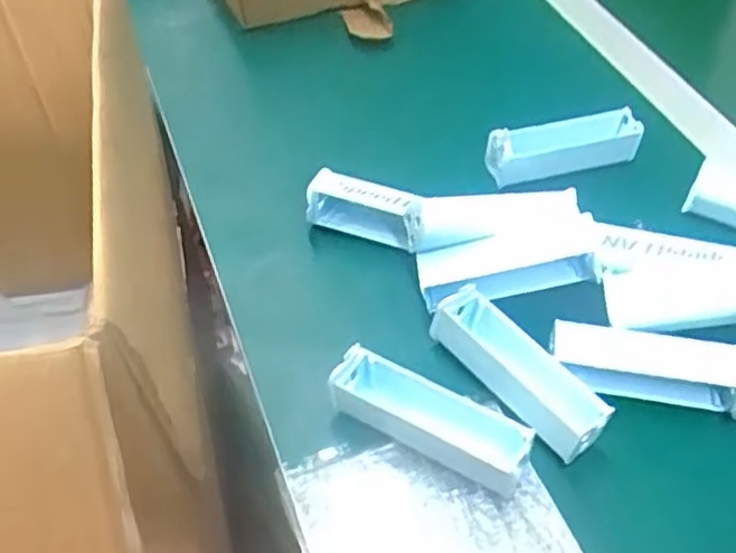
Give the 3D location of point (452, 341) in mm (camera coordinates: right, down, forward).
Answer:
(47, 36, 406)

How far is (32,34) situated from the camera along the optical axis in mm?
609

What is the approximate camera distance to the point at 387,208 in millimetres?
455

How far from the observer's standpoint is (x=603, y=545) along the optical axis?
376 millimetres

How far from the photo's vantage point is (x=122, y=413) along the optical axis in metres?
0.344

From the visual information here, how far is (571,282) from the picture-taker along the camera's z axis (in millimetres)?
417

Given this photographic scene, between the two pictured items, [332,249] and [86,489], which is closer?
[86,489]

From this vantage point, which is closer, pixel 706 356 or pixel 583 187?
pixel 706 356

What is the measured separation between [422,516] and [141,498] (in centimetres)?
15.1

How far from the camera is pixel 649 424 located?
1.291ft

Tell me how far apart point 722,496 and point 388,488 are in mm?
178

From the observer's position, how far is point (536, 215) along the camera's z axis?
0.424 metres

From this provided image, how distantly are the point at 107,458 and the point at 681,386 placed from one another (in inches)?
11.23

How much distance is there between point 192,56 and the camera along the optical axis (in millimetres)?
586

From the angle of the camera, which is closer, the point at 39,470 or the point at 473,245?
the point at 39,470

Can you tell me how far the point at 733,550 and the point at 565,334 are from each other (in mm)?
139

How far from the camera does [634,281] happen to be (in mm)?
413

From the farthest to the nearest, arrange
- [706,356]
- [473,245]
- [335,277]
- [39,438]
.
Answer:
[335,277] > [473,245] > [706,356] > [39,438]

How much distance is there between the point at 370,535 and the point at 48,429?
15.2 cm

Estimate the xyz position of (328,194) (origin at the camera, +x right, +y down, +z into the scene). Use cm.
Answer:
(-2.5, -5.1, 45.8)

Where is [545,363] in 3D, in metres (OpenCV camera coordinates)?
(0.093, 0.045, 0.386)

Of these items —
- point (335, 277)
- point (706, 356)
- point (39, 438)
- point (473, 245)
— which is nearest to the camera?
point (39, 438)

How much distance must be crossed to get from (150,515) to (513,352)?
219 millimetres
